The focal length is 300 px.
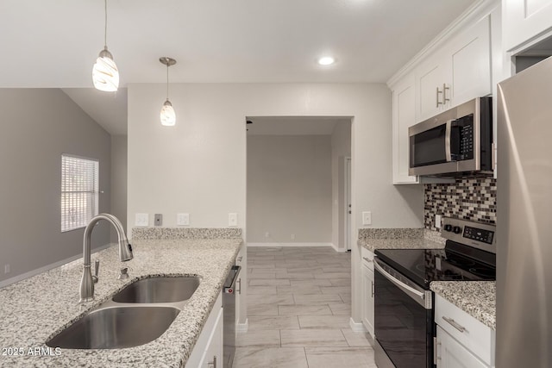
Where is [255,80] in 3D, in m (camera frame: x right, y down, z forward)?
(-0.19, -0.96, 2.78)

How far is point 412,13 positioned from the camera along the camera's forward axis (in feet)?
5.72

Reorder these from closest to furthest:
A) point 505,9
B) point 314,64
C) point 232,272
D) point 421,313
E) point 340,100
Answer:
1. point 505,9
2. point 421,313
3. point 232,272
4. point 314,64
5. point 340,100

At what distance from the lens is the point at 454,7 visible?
169 centimetres

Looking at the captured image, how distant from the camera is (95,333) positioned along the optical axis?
3.97ft

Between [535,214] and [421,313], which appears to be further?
[421,313]

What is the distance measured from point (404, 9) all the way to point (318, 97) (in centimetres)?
122

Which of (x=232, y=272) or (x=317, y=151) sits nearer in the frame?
(x=232, y=272)

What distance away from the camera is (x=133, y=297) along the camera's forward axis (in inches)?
62.9

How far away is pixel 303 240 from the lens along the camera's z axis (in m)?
6.81

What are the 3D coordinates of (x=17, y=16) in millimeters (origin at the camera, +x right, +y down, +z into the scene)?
(-1512, -979, 1755)

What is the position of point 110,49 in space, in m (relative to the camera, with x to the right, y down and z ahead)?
(-1.18, -0.97, 2.15)

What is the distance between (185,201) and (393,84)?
7.22 feet

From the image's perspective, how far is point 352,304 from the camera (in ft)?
9.57

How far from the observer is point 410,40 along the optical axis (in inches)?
81.3

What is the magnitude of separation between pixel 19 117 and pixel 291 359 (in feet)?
16.5

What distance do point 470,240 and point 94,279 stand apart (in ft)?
7.31

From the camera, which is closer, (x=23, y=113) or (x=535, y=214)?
(x=535, y=214)

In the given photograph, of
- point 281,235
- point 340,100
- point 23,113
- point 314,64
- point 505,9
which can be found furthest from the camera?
point 281,235

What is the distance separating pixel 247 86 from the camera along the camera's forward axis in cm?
285

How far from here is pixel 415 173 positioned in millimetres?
2225

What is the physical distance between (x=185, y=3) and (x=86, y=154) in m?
5.50

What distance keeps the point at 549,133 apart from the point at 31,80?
3681 millimetres
